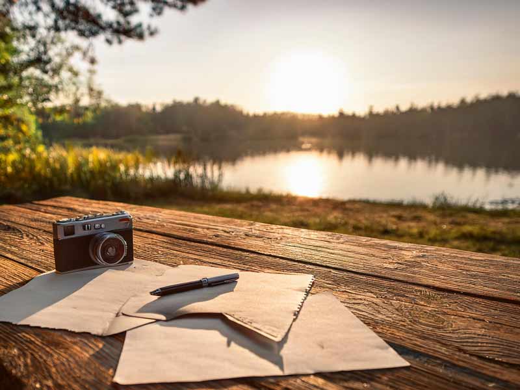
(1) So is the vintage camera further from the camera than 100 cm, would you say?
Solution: No
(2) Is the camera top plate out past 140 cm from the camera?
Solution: No
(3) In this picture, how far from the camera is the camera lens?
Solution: 70.9 cm.
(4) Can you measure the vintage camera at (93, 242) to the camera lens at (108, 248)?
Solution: Best guess: 2.7 cm.
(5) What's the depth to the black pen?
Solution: The black pen sits about 61.3 cm away.
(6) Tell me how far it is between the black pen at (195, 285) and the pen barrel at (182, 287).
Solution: Approximately 1.9 cm.
